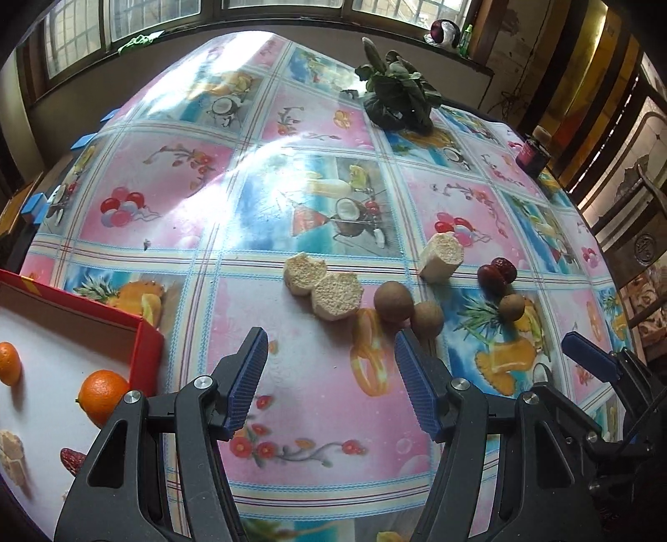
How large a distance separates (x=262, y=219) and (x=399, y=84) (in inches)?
10.82

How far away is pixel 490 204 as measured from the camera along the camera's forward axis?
0.811 ft

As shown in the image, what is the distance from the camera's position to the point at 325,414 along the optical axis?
0.12 meters

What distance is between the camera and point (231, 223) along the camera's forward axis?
0.593 feet

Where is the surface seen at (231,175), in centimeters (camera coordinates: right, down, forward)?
(-9.0, -8.8, 21.0)

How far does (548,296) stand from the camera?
19.1cm

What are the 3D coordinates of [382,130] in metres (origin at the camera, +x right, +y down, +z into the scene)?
(0.069, -0.189, 0.299)

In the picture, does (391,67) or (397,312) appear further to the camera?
(391,67)

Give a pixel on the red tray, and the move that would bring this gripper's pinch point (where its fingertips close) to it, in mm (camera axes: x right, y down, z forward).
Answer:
[146, 350], offset (-96, 6, -26)

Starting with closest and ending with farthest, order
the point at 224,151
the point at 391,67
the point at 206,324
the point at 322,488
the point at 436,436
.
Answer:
the point at 436,436, the point at 322,488, the point at 206,324, the point at 224,151, the point at 391,67

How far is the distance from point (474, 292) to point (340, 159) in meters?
0.18

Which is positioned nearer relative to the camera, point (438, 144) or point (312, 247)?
point (312, 247)

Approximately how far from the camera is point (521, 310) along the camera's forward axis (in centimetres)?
15.4

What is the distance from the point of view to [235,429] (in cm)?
6.8

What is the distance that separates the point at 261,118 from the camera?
250mm

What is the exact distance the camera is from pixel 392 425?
123 mm

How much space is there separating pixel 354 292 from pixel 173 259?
0.13 metres

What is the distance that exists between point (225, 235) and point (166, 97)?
8.45 inches
